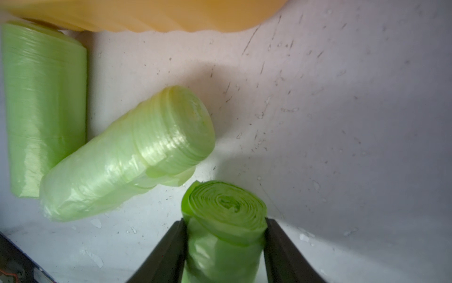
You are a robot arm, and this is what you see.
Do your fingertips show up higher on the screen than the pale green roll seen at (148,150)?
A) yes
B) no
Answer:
B
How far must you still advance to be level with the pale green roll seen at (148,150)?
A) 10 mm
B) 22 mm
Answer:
A
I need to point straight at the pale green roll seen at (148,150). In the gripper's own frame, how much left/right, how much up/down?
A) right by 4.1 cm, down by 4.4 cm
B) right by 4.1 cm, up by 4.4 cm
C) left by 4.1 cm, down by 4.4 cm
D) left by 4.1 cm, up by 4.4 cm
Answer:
D
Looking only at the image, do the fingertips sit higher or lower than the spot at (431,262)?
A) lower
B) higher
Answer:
B
